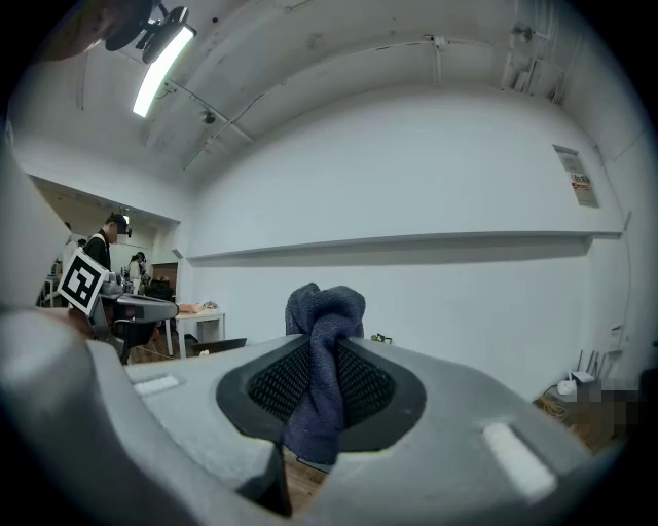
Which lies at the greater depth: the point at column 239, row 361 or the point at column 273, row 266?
point at column 273, row 266

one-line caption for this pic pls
A fisheye view of a grey gripper pinching a dark blue cloth in a white-walled room with people in the background.

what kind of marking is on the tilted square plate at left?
a black-and-white fiducial-style pattern

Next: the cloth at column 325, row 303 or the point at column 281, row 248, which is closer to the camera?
cloth at column 325, row 303

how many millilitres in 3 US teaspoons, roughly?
3 US teaspoons is about 15 millilitres.

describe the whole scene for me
A grey gripper with black textured pads is holding a dark blue cloth in front of a large white wall. On the left, people are standing in the background near a white table, and a black-and-white square marker is visible. A bright light hangs from the white ceiling at the upper left.

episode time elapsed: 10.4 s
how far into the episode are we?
10.4 s

